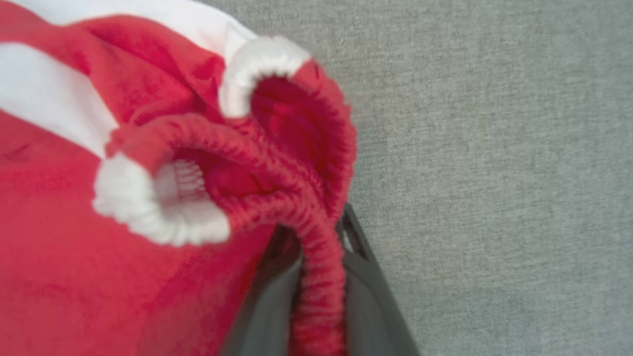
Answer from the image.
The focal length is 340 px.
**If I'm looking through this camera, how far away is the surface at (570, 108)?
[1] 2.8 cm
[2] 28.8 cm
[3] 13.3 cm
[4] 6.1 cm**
[3]

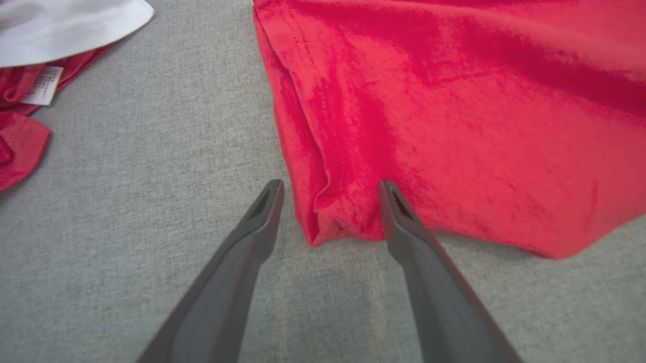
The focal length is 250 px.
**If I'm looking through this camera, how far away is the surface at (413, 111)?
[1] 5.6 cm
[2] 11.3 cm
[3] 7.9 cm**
[2]

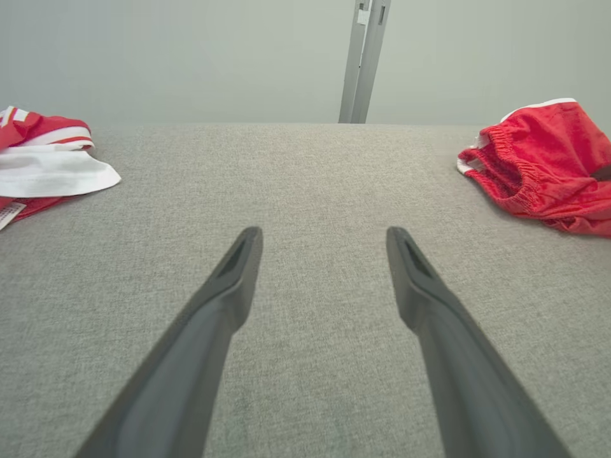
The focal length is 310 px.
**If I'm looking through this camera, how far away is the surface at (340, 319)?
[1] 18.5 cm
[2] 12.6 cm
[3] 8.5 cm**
[1]

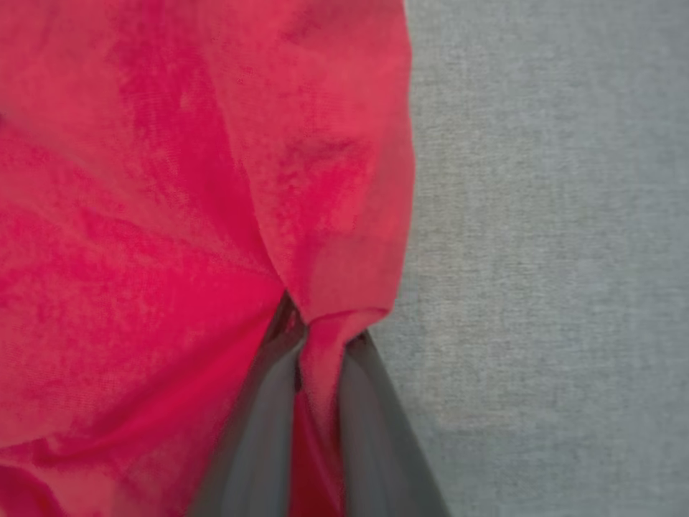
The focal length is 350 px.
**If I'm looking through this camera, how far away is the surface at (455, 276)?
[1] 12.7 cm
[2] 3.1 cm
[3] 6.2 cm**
[1]

